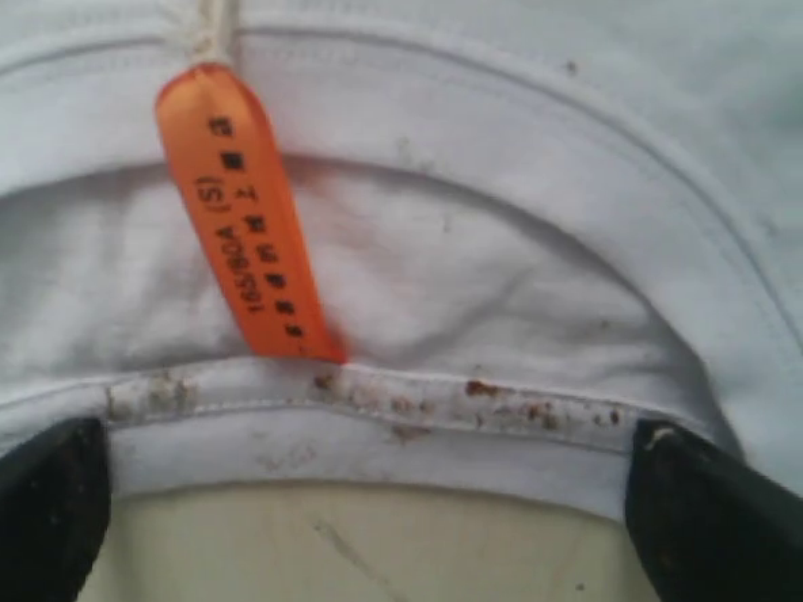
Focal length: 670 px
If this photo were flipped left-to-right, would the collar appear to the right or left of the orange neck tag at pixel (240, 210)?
left
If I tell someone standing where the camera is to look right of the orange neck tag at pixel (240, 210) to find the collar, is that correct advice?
yes
